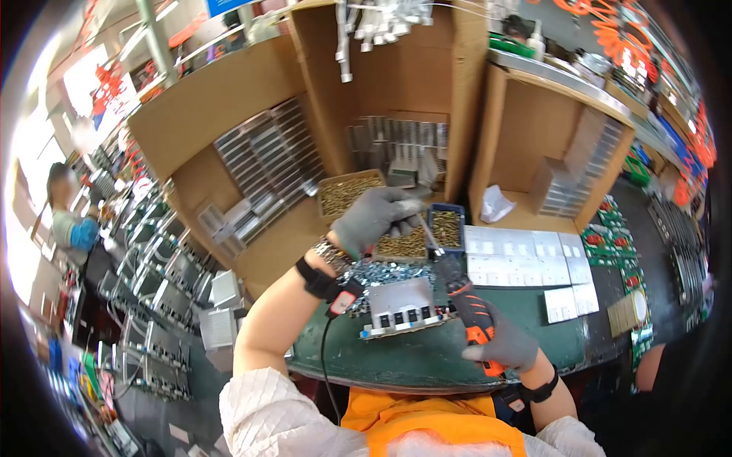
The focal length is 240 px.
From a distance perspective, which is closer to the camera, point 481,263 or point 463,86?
point 463,86

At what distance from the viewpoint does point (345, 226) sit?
307 millimetres

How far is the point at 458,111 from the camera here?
0.397m

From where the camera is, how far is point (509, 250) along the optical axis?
0.525 metres

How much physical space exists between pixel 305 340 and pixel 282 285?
0.258 m

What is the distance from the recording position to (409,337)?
45.8cm

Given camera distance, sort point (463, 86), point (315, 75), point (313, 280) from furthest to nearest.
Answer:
point (315, 75), point (463, 86), point (313, 280)

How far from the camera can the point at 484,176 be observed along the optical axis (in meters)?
0.487

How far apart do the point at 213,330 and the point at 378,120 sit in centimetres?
71.1

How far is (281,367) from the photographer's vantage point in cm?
27.8

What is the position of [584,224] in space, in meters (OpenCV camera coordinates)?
(0.746, 0.014, 0.536)

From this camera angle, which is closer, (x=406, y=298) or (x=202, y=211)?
(x=406, y=298)

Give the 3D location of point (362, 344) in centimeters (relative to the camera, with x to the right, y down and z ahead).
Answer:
(-0.8, 26.9, 45.6)

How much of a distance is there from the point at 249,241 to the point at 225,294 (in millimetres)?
206

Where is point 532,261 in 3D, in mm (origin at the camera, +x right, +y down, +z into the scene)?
(438, 108, 495)

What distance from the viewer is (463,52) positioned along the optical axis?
11.69 inches

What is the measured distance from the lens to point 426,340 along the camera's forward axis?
0.450m

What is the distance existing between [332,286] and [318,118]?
396 mm

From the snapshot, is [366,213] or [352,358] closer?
[366,213]

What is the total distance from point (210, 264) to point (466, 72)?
0.811 m

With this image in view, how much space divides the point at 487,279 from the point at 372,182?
0.389m

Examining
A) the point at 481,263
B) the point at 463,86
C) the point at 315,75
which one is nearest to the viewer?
the point at 463,86

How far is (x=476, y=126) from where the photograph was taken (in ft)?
1.522
